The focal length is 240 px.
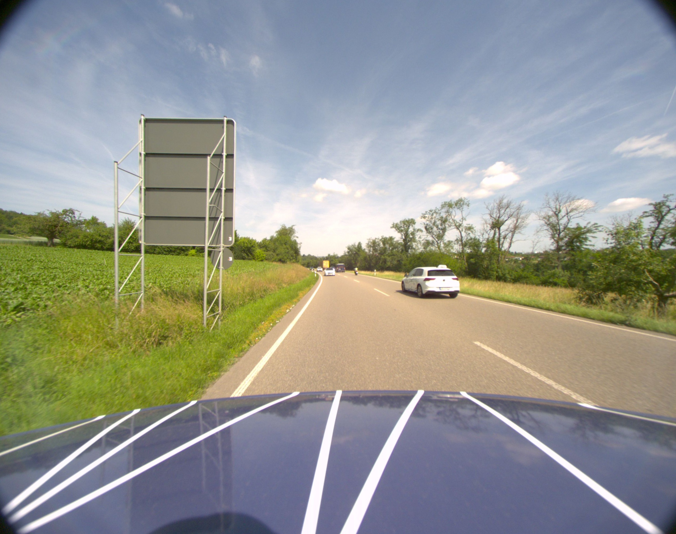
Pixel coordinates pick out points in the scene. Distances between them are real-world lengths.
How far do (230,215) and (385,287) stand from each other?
46.2 feet

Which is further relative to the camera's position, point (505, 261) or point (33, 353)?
point (505, 261)

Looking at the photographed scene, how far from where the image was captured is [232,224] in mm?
6238

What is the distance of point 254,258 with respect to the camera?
55006 mm

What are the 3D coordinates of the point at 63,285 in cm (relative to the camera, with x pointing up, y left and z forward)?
(-84, 1225, 1084)

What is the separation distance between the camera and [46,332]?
482cm

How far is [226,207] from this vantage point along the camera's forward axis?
6.23 m

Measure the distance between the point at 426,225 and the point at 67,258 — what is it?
7338cm

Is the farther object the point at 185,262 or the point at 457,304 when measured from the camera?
the point at 185,262

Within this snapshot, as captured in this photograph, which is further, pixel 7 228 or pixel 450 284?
pixel 7 228

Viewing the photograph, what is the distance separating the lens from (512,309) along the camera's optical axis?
877cm

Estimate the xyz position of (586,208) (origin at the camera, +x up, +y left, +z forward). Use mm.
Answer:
(9321, -40082, 38919)

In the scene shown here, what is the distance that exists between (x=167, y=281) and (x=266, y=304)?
840 centimetres

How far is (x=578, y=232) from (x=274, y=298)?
173 ft

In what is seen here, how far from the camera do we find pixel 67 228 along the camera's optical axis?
154 ft

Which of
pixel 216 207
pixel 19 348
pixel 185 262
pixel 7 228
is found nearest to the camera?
pixel 19 348

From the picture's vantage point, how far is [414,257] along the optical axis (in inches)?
3004

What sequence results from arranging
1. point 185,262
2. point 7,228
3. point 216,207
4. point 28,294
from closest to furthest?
point 216,207
point 28,294
point 185,262
point 7,228

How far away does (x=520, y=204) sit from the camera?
143 feet

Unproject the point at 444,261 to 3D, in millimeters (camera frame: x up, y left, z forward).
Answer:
(1283, -28478, 64761)

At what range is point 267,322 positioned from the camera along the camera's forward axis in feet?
24.4

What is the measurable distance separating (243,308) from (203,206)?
5.20 metres

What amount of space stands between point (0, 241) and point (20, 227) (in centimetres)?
923
